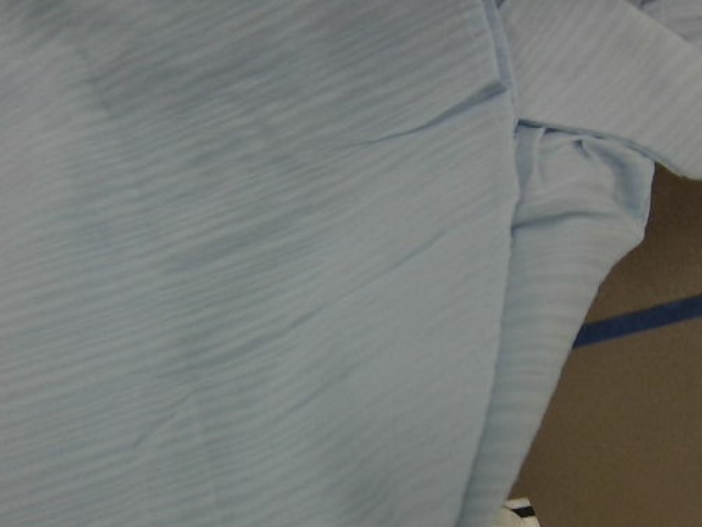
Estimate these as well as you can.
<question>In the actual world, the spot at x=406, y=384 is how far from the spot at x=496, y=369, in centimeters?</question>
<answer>Somewhere around 3.2 centimeters.</answer>
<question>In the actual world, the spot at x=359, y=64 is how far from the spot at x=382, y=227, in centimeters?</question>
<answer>Somewhere around 6.3 centimeters.</answer>
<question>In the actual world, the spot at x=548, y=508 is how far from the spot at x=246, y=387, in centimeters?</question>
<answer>Somewhere around 15.9 centimeters.</answer>
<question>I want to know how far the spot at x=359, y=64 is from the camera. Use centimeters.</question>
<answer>24.7 centimeters from the camera.</answer>
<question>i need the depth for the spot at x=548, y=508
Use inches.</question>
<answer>Its depth is about 11.8 inches.</answer>
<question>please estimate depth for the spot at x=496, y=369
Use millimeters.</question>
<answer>Estimated at 216 millimeters.</answer>
